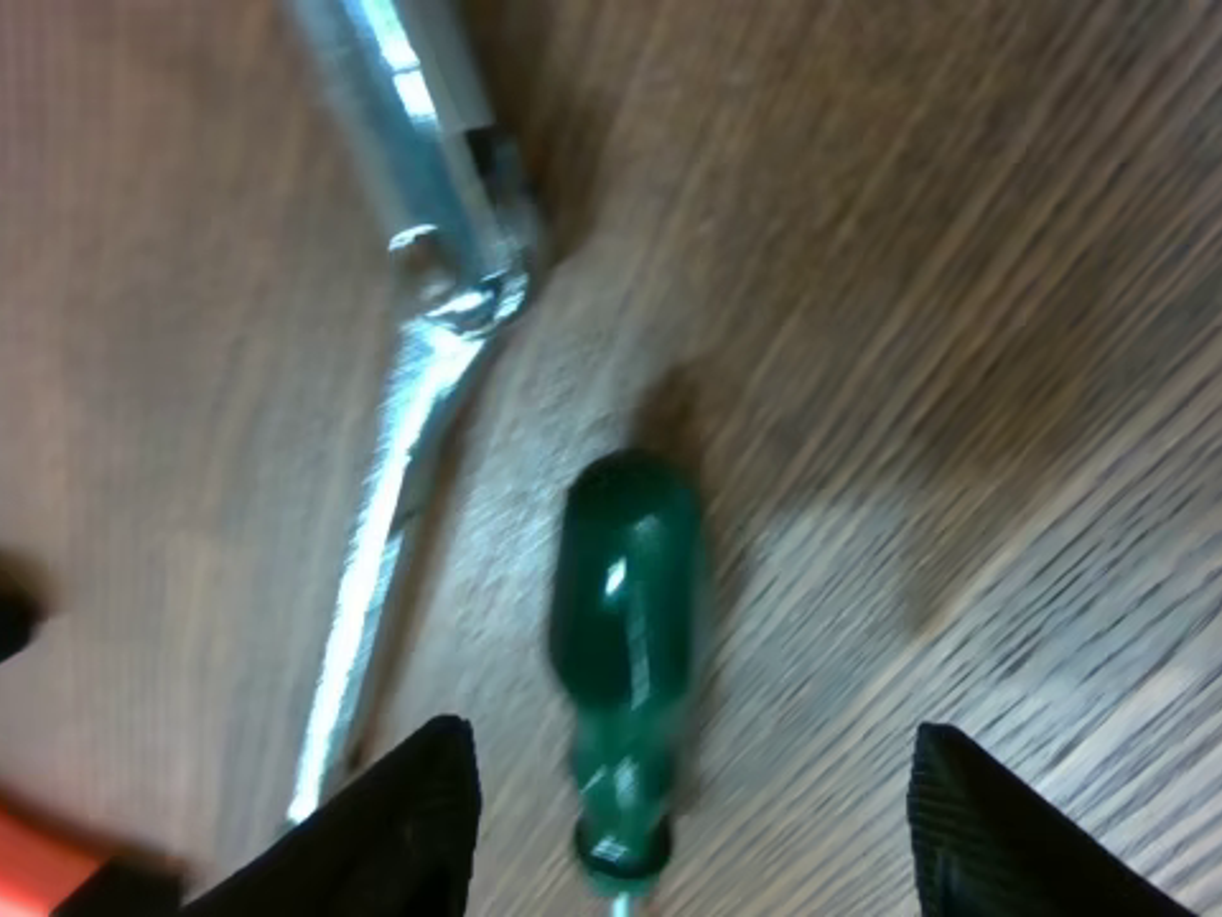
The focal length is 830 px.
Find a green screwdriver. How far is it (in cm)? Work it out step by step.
Location: (630, 576)
Edge pixels: (557, 673), (694, 689)
Apparent size = √((694 − 557)² + (689 − 673)²) = 138 px
True size ≈ 1.7 cm
Distance from the camera = focal length × true size / apparent size = 830 × 1.7 / 138 = 10.2 cm
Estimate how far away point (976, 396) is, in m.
0.089
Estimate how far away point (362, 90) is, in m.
0.080
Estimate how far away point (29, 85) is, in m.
0.105
